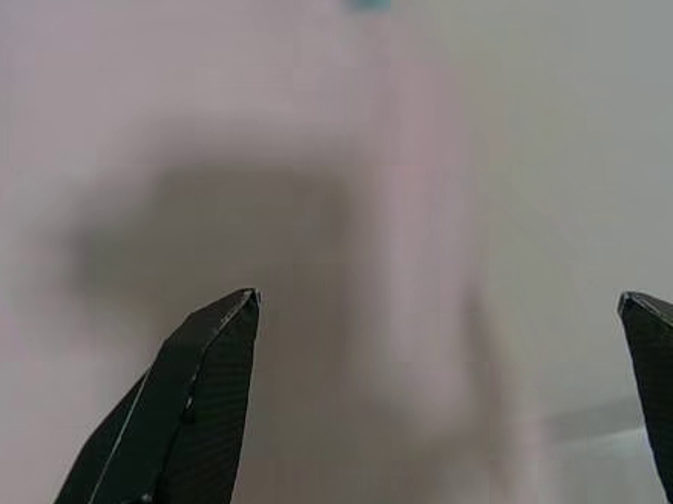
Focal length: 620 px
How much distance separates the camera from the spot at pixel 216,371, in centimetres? approx. 9.0 cm
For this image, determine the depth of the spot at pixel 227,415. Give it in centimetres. approx. 9.3 cm
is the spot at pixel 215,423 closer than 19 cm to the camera yes
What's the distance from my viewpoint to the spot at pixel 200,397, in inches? approx. 3.3 in
